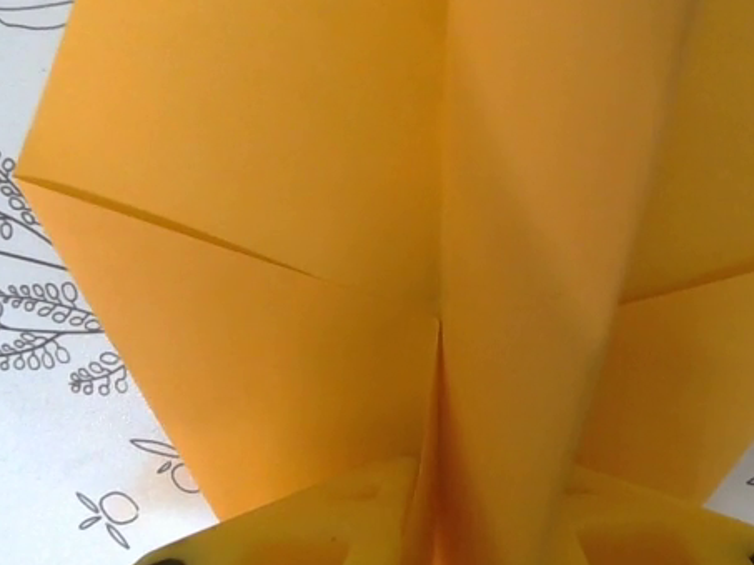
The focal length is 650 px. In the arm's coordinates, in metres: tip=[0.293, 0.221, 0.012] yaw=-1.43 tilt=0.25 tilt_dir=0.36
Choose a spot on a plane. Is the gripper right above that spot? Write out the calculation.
Plane: pixel (420, 154)
Where the gripper would land: (464, 484)
Gap right in the picture ≈ -0.004 m
Gap up in the picture ≈ 0.047 m
Picture right, in the arm's axes = (cos(yaw), sin(yaw)) = (cos(-1.43), sin(-1.43)) = (0.140, -0.990)
Picture up, in the arm's axes = (-sin(yaw), cos(yaw)) = (0.990, 0.140)
Move = gap right × picture right + gap up × picture up = -0.004 × (0.140, -0.990) + 0.047 × (0.990, 0.140) = (0.046, 0.011) m
New position = tip + move = (0.293, 0.221) + (0.046, 0.011) = (0.339, 0.232) m
Length of the move = √(0.046² + 0.011²) = 0.047 m
Lined up (within 0.02 m)? 0.047 ≥ 0.02, so no
